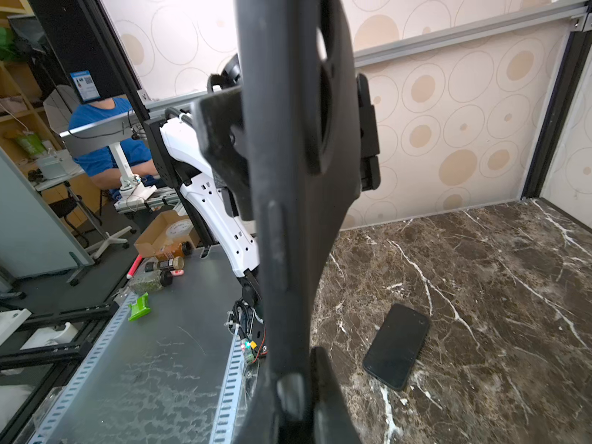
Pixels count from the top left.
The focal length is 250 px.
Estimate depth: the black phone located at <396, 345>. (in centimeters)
~45.7 centimeters.

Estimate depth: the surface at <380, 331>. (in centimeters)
~48.5 centimeters.

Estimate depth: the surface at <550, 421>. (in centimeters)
~34.3 centimeters.

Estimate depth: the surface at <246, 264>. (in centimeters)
~46.7 centimeters.

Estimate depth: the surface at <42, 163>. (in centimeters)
~202.2 centimeters.

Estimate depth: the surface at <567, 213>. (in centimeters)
~65.2 centimeters.

